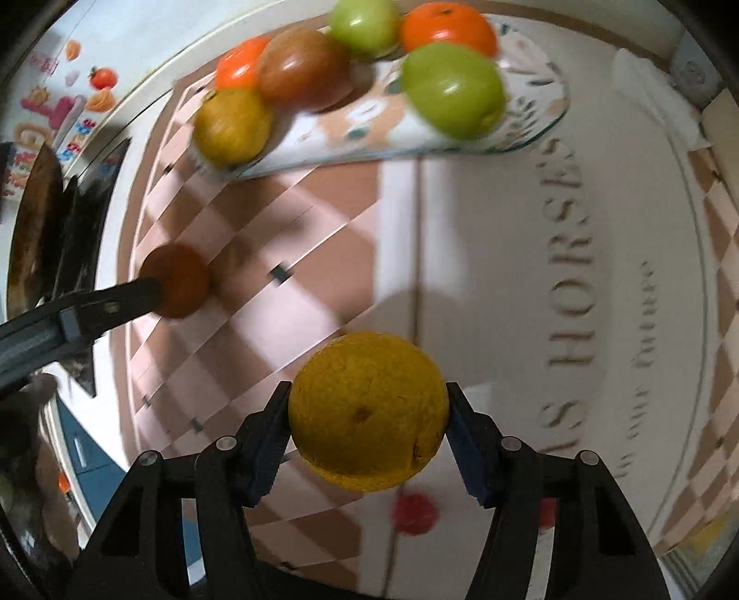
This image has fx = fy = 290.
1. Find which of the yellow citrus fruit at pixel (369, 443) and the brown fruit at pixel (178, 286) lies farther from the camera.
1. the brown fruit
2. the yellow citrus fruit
1. the brown fruit
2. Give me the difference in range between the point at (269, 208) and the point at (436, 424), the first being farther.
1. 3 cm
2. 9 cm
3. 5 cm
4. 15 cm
2. 9 cm
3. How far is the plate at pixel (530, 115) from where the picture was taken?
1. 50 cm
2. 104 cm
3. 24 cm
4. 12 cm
4. 12 cm
